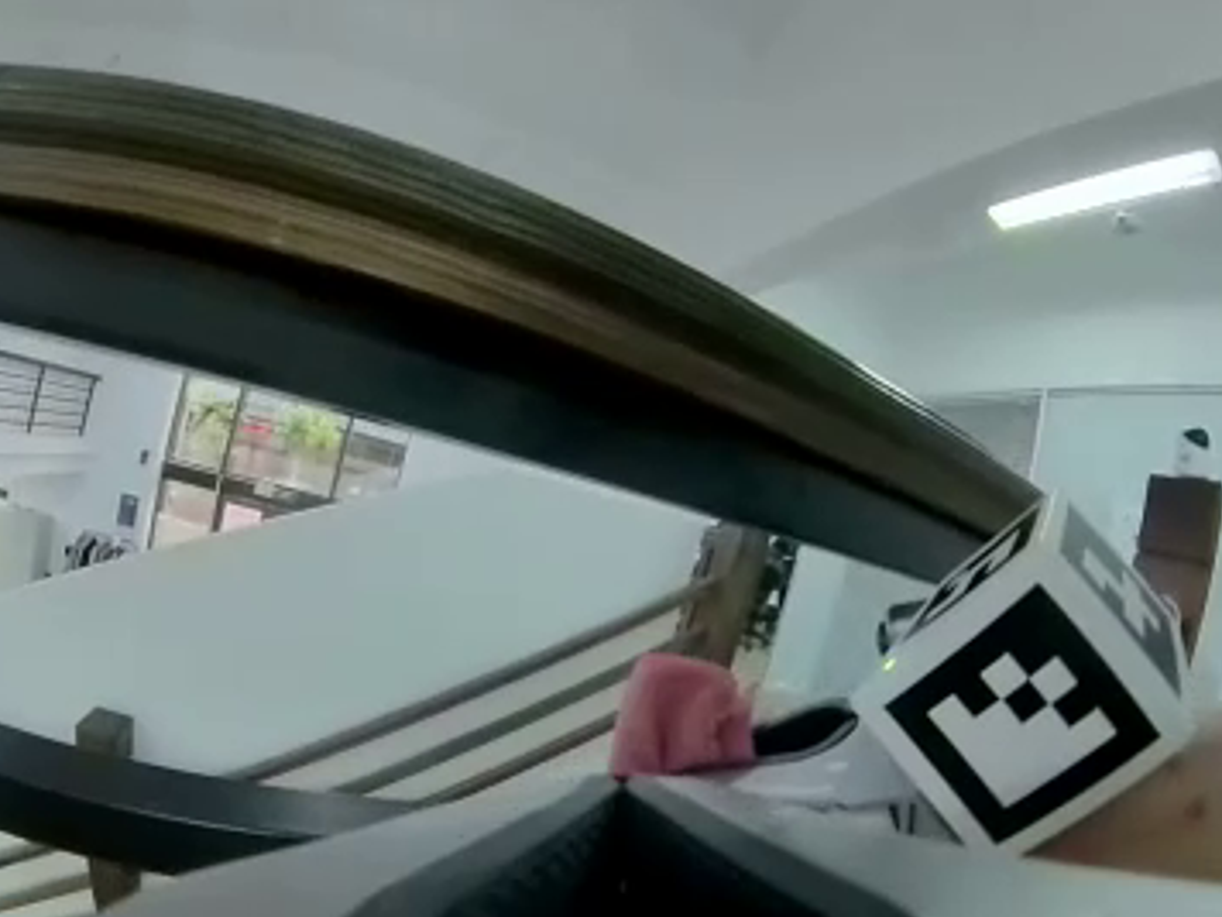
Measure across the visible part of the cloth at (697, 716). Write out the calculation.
Real size ~ 5.8 cm
Endpoints: (616, 716), (750, 716)
Apparent size = 750 - 616 = 134 px
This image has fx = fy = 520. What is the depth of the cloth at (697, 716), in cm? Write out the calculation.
Depth = focal length * real size / apparent size = 520 * 5.8 / 134 = 22.5 cm
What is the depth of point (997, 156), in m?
0.943
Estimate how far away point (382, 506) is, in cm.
138.7
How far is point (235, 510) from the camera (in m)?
5.630
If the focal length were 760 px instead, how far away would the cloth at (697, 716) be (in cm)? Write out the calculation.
Depth = focal length * real size / apparent size = 760 * 5.8 / 134 = 32.9 cm
